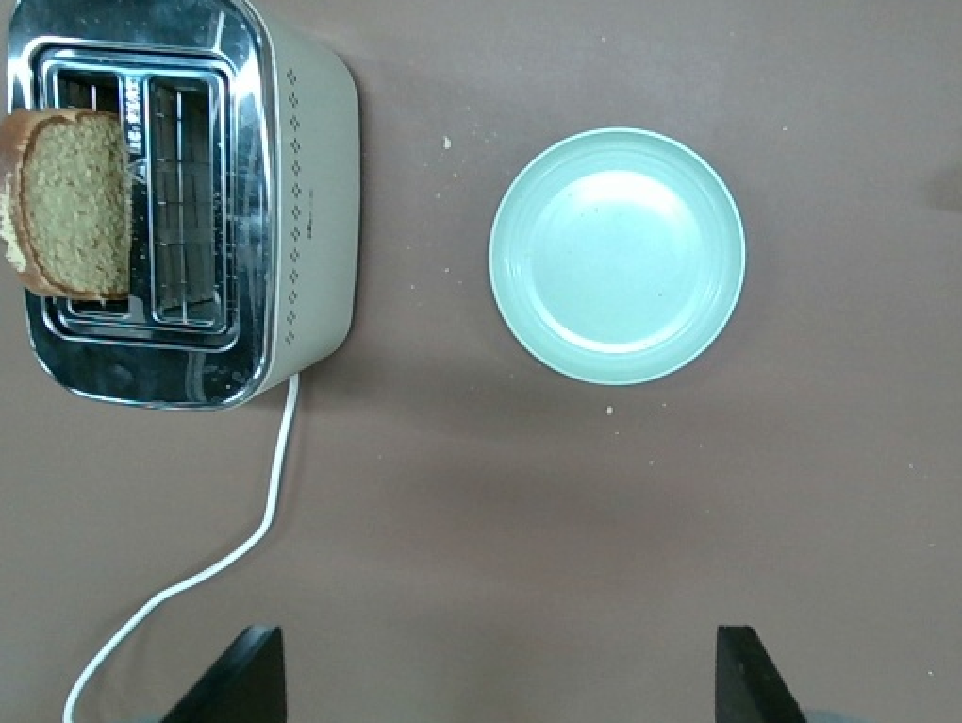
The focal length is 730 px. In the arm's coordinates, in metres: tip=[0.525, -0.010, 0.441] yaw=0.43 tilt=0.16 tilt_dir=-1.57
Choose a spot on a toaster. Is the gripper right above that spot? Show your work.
Toaster: pixel (300, 187)
Spot straight below the gripper: (571, 315)
Error right in the image ≈ -0.163 m
Error up in the image ≈ 0.105 m
Image right, in the arm's axes = (cos(yaw), sin(yaw)) = (cos(0.43), sin(0.43)) = (0.909, 0.417)
Image up, in the arm's axes = (-sin(yaw), cos(yaw)) = (-0.417, 0.909)
Move = error right × image right + error up × image up = -0.163 × (0.909, 0.417) + 0.105 × (-0.417, 0.909) = (-0.192, 0.027) m
Goal = tip + move = (0.525, -0.010) + (-0.192, 0.027) = (0.333, 0.017) m
Length of the move = √((-0.192)² + 0.027²) = 0.194 m
Lined up (within 0.02 m)? 0.194 ≥ 0.02, so no
